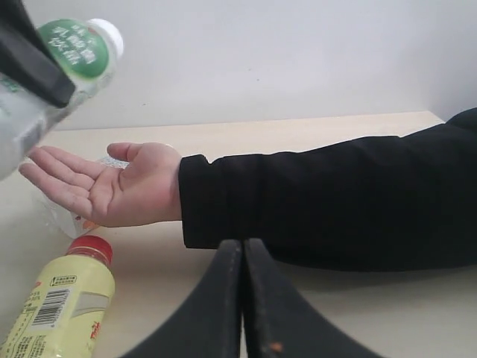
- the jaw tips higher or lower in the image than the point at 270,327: higher
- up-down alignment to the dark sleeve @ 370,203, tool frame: 5 centimeters down
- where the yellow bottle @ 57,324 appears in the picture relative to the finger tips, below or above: below
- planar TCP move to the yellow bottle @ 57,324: 12 centimeters left, 12 centimeters down
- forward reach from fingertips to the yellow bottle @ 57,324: 10 centimeters
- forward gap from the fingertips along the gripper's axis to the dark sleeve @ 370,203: 16 centimeters
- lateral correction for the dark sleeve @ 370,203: 10 centimeters right
